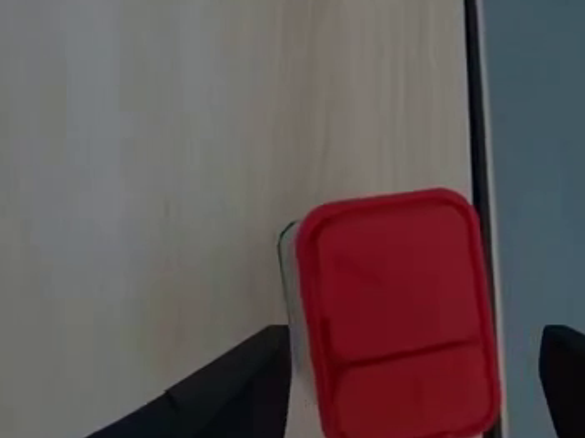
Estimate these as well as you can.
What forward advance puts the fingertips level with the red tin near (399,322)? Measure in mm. 23
